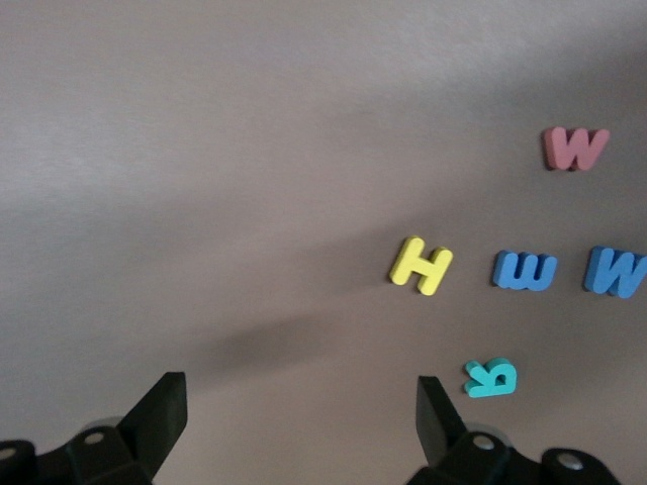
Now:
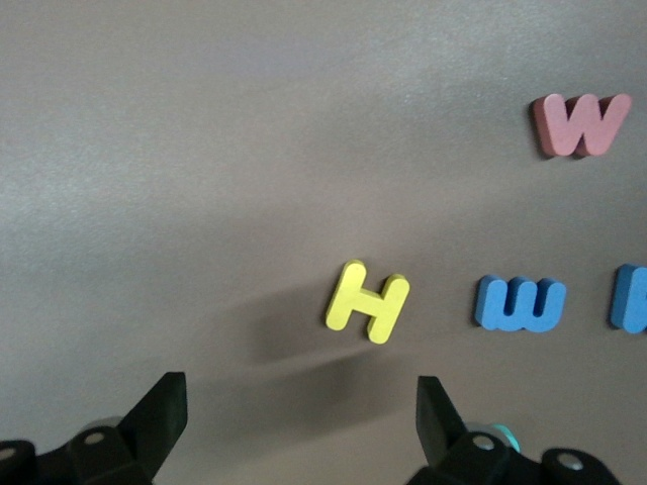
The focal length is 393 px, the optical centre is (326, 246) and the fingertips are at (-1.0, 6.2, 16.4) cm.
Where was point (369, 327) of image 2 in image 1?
[421, 283]
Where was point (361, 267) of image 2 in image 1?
[420, 241]
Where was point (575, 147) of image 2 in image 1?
[570, 163]
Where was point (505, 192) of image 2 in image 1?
[519, 191]
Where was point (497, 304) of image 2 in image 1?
[510, 270]
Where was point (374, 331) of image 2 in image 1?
[425, 287]
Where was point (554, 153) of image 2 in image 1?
[556, 166]
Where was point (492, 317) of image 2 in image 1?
[506, 279]
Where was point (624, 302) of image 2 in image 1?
[594, 272]
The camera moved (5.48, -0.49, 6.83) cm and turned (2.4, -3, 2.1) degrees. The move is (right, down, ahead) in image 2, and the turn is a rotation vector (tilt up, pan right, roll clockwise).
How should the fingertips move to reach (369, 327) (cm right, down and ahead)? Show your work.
In image 1: (421, 283)
Lens distortion: small
With the camera's turn undone = (421, 283) rotated by (-2.4, 3, -2.1) degrees = (445, 296)
Parallax in x = 445 − 369 = 76 px
Pixels from centre = 445 − 326 = 119 px
Depth = (focal length × move right − pixels from centre × move ahead) / parallax = (393 × 5.48 − 119 × 6.83) / 76 = (2153.64 − 812.77) / 76 = 1340.87 / 76 = 17.6 cm
Right of the camera = (x − centre x) × depth / focal length = (369 − 326) × 17.6 / 393 = 1.9 cm
Down from the camera = (y − centre y) × depth / focal length = (327 − 246) × 17.6 / 393 = 3.6 cm
Offset = (right, down, depth) − fingertips = (1.9, 3.6, 17.6) − (-1.0, 6.2, 16.4) = (2.9, -2.6, 1.2) cm
Between the fingers? no
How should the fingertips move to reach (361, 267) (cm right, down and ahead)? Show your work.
In image 1: (420, 241)
Lens distortion: small
With the camera's turn undone = (420, 241) rotated by (-2.4, 3, -2.1) degrees = (442, 254)
Parallax in x = 442 − 361 = 81 px
Pixels from centre = 442 − 326 = 116 px
Depth = (focal length × move right − pixels from centre × move ahead) / parallax = (393 × 5.48 − 116 × 6.83) / 81 = (2153.64 − 792.28) / 81 = 1361.36 / 81 = 16.8 cm
Right of the camera = (x − centre x) × depth / focal length = (361 − 326) × 16.8 / 393 = 1.5 cm
Down from the camera = (y − centre y) × depth / focal length = (267 − 246) × 16.8 / 393 = 0.9 cm
Offset = (right, down, depth) − fingertips = (1.5, 0.9, 16.8) − (-1.0, 6.2, 16.4) = (2.5, -5.3, 0.4) cm
Between the fingers? no
